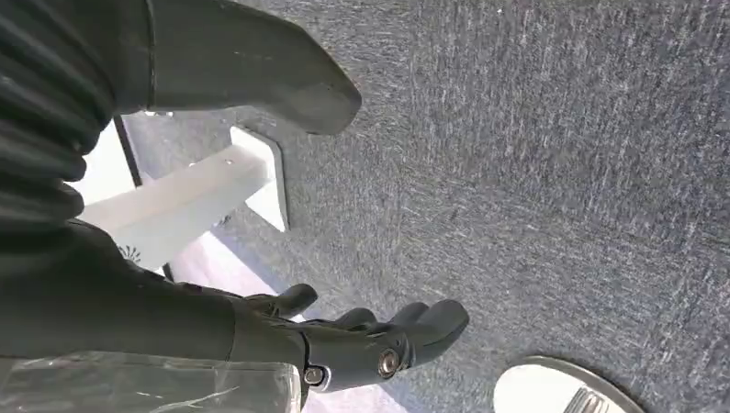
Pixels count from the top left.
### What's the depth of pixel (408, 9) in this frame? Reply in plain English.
0.680 m.

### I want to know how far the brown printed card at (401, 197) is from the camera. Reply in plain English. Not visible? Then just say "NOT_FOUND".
NOT_FOUND

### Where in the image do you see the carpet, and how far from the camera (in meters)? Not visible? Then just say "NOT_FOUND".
(566, 171), 0.581 m

